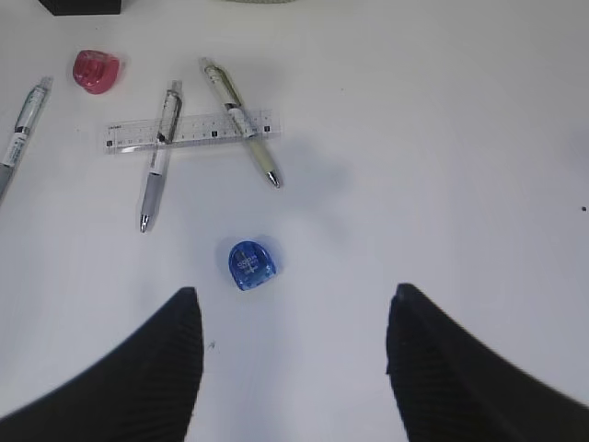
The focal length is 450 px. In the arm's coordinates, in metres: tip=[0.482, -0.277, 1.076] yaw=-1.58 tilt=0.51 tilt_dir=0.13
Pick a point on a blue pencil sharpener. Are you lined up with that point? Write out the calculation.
Blue pencil sharpener: pixel (252, 267)
Where the gripper would land: (311, 256)
Error right in the image ≈ -0.050 m
Error up in the image ≈ -0.008 m
Image right, in the arm's axes = (cos(yaw), sin(yaw)) = (cos(-1.58), sin(-1.58)) = (-0.009, -1.000)
Image up, in the arm's axes = (-sin(yaw), cos(yaw)) = (1.000, -0.009)
Move = error right × image right + error up × image up = -0.050 × (-0.009, -1.000) + (-0.008) × (1.000, -0.009) = (-0.008, 0.050) m
Target = tip + move = (0.482, -0.277) + (-0.008, 0.050) = (0.474, -0.227) m
Distance to move = √((-0.008)² + 0.050²) = 0.051 m
Lined up (within 0.02 m)? 0.051 ≥ 0.02, so no
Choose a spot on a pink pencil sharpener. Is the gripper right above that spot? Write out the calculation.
Pink pencil sharpener: pixel (95, 66)
Where the gripper would land: (311, 256)
Error right in the image ≈ -0.204 m
Error up in the image ≈ 0.182 m
Image right, in the arm's axes = (cos(yaw), sin(yaw)) = (cos(-1.58), sin(-1.58)) = (-0.009, -1.000)
Image up, in the arm's axes = (-sin(yaw), cos(yaw)) = (1.000, -0.009)
Move = error right × image right + error up × image up = -0.204 × (-0.009, -1.000) + 0.182 × (1.000, -0.009) = (0.184, 0.202) m
Target = tip + move = (0.482, -0.277) + (0.184, 0.202) = (0.666, -0.075) m
Distance to move = √(0.184² + 0.202²) = 0.273 m
Lined up (within 0.02 m)? 0.273 ≥ 0.02, so no
